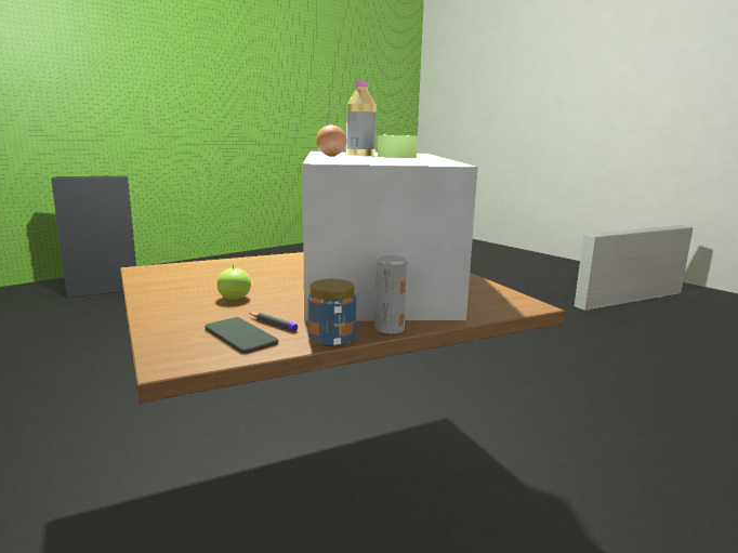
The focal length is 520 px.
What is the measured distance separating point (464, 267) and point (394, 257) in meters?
0.15

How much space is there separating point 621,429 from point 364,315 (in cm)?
123.9

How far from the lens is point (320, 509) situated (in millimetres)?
1364

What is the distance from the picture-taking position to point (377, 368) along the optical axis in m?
2.17

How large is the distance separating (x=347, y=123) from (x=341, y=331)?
55.8 centimetres

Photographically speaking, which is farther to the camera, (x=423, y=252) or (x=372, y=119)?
(x=372, y=119)

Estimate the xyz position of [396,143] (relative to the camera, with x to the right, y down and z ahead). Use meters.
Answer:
(0.061, -0.290, 1.141)

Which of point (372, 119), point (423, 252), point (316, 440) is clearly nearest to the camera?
point (423, 252)

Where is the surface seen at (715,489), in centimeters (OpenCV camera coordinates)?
(97.3, 59.7, 147.7)

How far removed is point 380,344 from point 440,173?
0.32 metres

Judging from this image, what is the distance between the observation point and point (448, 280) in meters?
0.98

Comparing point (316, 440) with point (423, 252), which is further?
point (316, 440)

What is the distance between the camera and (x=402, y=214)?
94.3cm

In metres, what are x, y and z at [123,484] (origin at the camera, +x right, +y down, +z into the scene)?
(-0.669, 0.568, 1.439)

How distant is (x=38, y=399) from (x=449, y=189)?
5.619 feet

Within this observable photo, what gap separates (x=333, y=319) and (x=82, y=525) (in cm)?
94.7

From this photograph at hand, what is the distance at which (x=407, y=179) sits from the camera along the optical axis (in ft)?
3.04

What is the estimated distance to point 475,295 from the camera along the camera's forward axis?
1.16m

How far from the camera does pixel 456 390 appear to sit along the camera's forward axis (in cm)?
200.5

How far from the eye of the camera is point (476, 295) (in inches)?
45.59

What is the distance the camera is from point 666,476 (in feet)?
5.01

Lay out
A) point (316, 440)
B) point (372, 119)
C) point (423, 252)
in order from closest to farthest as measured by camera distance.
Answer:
point (423, 252)
point (372, 119)
point (316, 440)
